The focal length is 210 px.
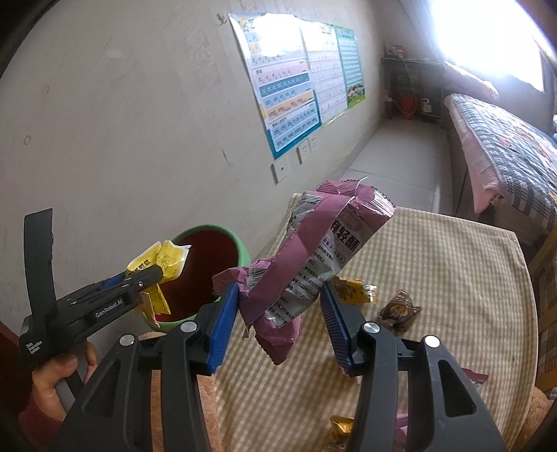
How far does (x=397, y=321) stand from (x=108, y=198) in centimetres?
58.7

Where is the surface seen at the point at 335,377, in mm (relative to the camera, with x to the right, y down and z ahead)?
(72, 181, 222)

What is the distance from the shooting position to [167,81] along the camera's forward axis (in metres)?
0.371

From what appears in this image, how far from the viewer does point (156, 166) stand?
1.458 feet

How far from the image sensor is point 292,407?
20.5 centimetres

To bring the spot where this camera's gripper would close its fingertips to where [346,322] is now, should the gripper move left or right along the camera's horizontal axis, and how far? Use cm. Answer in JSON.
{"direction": "right", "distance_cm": 2.7}

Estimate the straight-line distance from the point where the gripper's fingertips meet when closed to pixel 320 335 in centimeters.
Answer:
18.1

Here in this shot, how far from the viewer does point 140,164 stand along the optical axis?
410 millimetres

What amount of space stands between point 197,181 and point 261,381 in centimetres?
51.3

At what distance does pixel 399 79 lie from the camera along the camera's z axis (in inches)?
63.85

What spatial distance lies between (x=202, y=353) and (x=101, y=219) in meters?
0.491

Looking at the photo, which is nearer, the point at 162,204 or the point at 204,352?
the point at 204,352

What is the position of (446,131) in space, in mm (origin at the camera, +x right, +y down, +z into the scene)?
(1730, -1069, 1509)

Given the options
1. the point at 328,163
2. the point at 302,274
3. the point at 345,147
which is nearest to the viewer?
the point at 302,274

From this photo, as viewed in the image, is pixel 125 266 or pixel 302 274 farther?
pixel 125 266

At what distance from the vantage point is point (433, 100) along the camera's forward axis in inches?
60.08

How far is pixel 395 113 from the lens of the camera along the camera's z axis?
1.864m

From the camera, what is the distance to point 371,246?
0.348 metres

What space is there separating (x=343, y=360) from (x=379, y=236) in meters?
0.333

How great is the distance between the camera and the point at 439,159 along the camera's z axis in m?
1.222

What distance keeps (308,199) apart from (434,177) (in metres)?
1.447

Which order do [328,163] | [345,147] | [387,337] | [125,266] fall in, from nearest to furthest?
1. [387,337]
2. [125,266]
3. [328,163]
4. [345,147]

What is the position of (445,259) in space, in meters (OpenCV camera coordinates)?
(0.284, 0.043, 0.283)

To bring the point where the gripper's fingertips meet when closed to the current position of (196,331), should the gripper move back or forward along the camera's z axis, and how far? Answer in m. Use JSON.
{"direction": "back", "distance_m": 0.057}

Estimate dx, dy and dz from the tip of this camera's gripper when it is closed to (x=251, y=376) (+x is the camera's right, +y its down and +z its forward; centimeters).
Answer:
(-3.8, 15.6, 11.4)

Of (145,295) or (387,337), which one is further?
(145,295)

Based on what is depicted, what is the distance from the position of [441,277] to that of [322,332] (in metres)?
0.213
